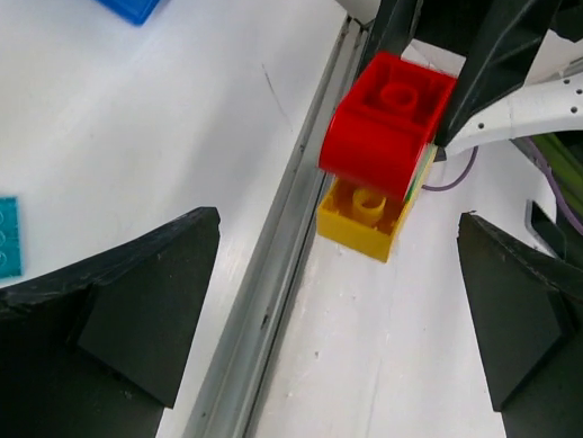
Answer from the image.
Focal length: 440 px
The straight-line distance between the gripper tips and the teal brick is 32.2 centimetres.
